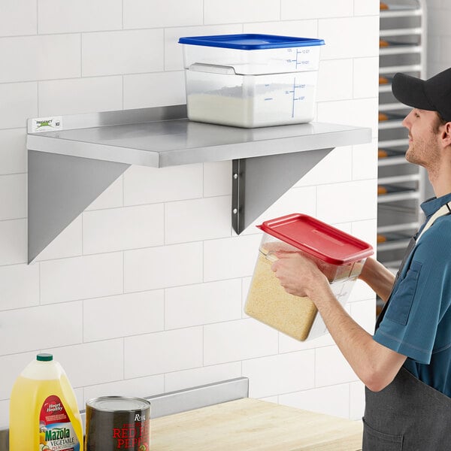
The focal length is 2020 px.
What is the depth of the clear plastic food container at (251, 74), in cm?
531.7
